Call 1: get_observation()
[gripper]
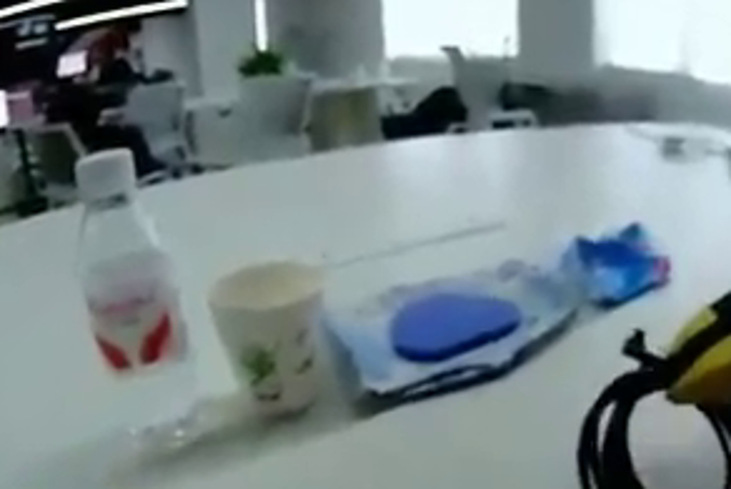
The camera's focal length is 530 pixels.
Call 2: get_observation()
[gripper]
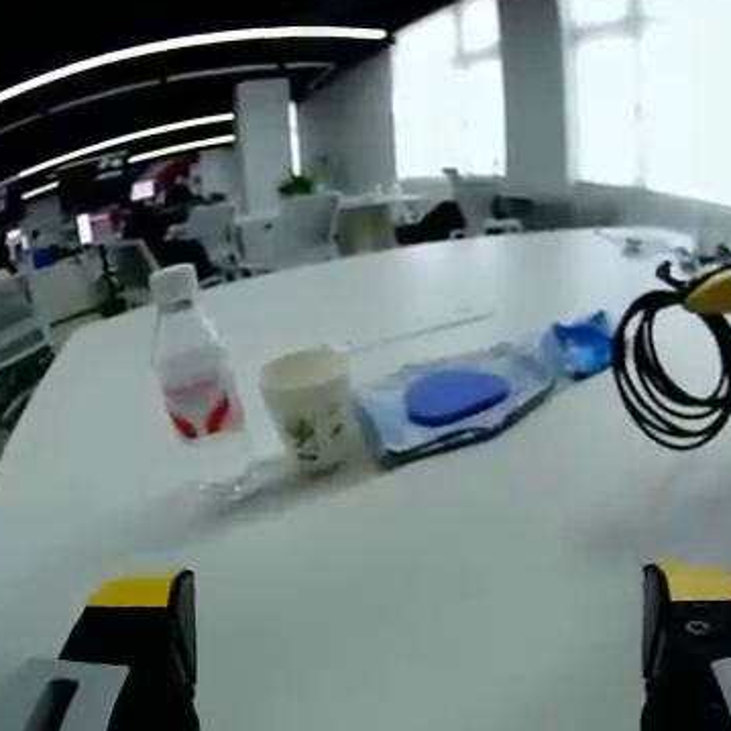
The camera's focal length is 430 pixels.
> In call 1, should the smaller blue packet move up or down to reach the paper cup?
down
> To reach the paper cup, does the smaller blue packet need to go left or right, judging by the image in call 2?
left
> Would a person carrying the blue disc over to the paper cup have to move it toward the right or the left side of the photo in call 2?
left
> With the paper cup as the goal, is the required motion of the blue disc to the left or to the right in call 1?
left
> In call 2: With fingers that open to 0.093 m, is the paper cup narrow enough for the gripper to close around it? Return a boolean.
true
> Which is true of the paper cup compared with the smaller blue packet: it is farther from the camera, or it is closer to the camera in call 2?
closer
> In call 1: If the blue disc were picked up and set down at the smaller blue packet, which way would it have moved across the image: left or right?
right
